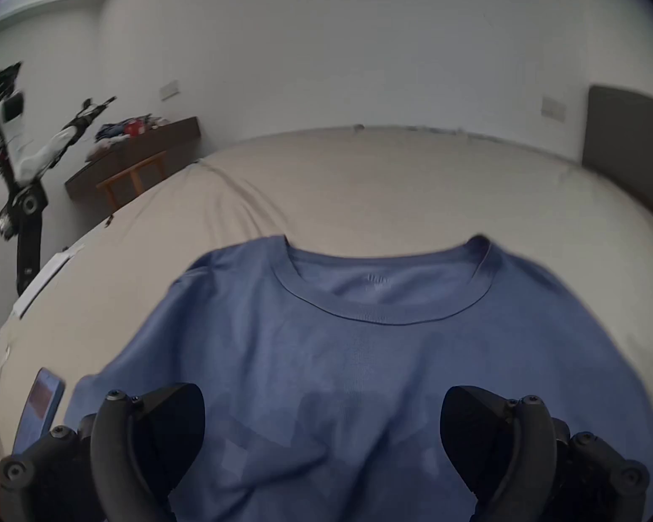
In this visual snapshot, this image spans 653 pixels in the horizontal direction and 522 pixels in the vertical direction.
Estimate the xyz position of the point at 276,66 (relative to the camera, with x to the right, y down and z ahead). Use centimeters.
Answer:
(-24.5, -98.6, 93.3)

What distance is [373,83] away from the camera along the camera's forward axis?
3.009ft

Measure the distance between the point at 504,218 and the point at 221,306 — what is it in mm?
349

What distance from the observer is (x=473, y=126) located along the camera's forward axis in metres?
0.909

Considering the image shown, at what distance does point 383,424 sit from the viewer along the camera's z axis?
100 mm

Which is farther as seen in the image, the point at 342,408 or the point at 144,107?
the point at 144,107

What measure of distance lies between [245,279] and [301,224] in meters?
0.114

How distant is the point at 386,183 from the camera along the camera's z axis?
1.255ft

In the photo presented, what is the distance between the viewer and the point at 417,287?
0.185 metres

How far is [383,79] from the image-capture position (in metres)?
0.893

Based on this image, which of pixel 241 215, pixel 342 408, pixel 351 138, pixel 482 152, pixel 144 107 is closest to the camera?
pixel 342 408

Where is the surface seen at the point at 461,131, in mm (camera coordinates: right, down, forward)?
(655, -643, 943)

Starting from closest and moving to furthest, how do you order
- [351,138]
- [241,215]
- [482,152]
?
[241,215]
[482,152]
[351,138]

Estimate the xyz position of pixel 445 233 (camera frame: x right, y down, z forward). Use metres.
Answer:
(0.133, -0.032, 0.245)

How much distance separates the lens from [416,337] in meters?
0.140

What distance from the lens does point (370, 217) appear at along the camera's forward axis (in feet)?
0.944

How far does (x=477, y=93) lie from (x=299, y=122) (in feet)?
2.963

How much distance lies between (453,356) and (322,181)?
362mm

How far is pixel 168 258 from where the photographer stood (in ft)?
0.902

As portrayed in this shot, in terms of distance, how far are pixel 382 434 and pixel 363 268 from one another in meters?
0.136

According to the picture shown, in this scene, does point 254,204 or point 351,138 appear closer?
point 254,204

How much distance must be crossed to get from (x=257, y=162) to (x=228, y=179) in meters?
0.140

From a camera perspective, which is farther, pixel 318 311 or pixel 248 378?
pixel 318 311
